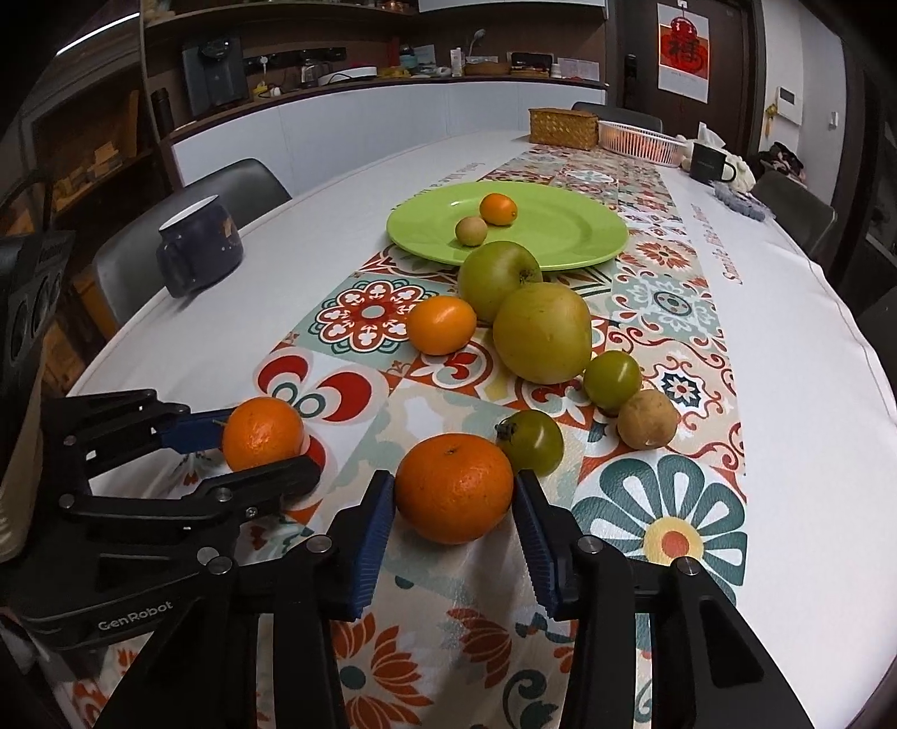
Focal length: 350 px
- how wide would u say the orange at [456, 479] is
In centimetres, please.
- 4.0 cm
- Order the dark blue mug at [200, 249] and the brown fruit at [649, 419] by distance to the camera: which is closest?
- The brown fruit
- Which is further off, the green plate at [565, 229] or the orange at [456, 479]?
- The green plate
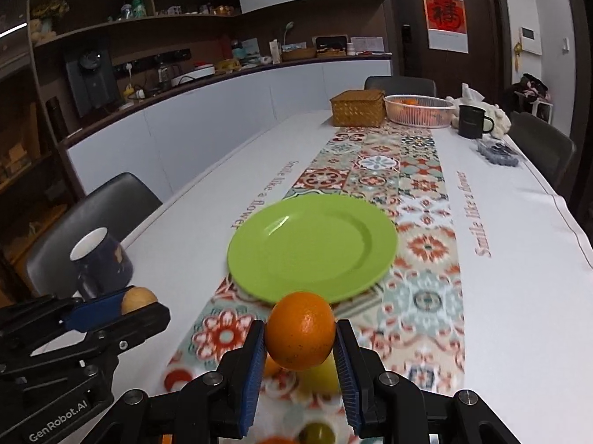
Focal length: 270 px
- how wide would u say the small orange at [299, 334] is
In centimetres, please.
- 2.8 cm
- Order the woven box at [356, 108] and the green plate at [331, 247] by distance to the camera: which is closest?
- The green plate
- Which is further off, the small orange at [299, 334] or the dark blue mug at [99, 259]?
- The dark blue mug
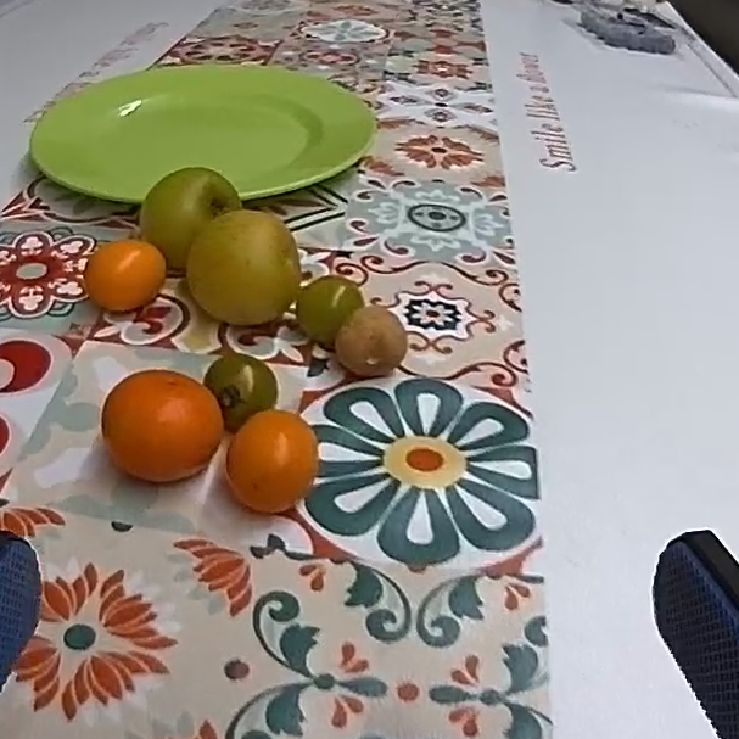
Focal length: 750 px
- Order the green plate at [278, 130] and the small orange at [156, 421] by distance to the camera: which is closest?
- The small orange
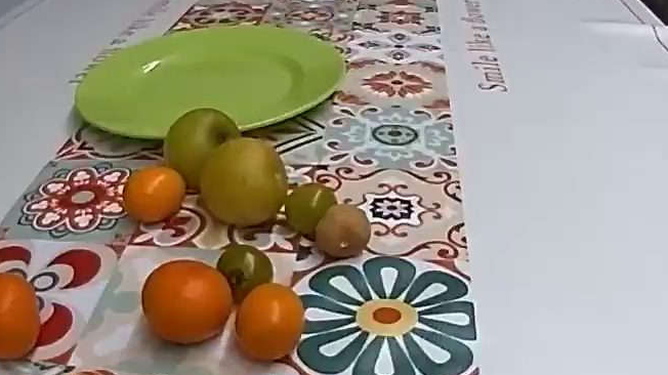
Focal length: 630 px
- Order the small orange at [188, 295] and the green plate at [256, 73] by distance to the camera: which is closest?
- The small orange
